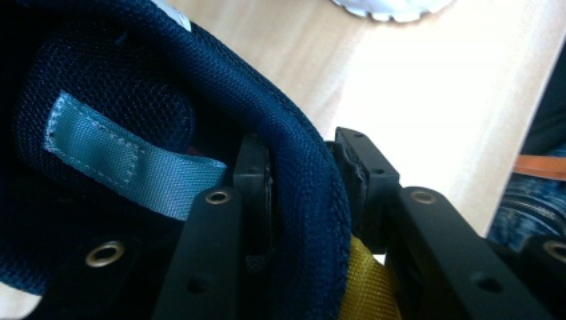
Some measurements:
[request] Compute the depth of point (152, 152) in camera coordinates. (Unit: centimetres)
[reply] Approx. 10 centimetres
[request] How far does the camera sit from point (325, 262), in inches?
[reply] Approx. 3 inches
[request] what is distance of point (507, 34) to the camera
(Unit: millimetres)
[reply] Approx. 192 millimetres
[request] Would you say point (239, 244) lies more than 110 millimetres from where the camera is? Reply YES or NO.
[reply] NO
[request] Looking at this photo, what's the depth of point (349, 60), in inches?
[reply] Approx. 7 inches
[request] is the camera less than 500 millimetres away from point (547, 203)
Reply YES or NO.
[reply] YES
